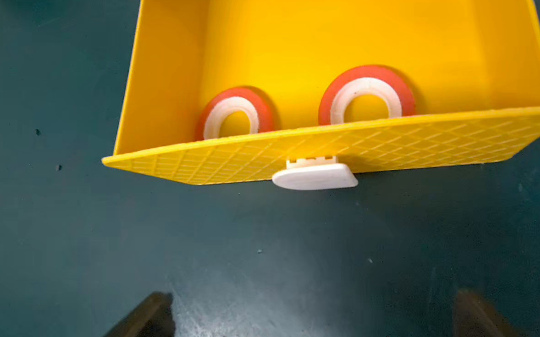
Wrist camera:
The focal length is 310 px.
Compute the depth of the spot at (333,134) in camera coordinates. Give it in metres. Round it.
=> It's 0.11 metres away.
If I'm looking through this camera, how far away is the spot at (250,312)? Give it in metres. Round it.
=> Looks like 0.18 metres.
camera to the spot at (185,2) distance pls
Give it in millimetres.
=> It's 209 millimetres away.
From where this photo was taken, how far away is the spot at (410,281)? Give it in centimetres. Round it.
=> It's 15 centimetres away.
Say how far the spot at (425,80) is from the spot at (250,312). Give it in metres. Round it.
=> Around 0.16 metres, point to point.
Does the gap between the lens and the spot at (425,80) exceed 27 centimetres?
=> no
